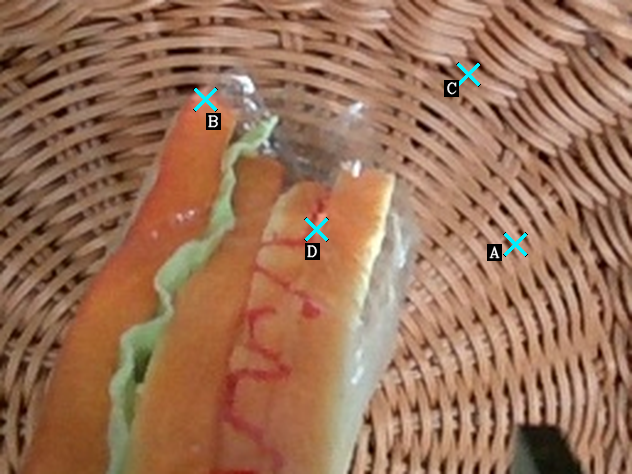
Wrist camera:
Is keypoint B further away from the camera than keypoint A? No
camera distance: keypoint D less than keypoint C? Yes
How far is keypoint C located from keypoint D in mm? 78
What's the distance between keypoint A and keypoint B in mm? 90
